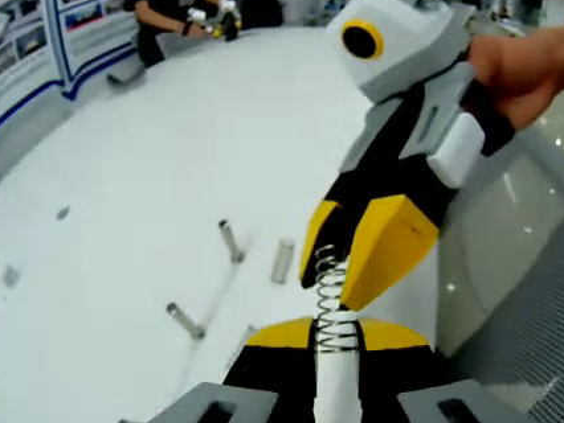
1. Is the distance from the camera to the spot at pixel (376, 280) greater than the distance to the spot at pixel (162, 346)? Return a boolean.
false
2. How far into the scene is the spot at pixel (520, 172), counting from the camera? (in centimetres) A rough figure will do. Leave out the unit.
22
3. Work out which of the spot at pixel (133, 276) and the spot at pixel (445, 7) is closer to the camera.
spot at pixel (445, 7)
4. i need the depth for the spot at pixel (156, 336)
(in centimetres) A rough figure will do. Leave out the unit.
25
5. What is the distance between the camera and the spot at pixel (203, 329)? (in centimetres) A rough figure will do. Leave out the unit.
26
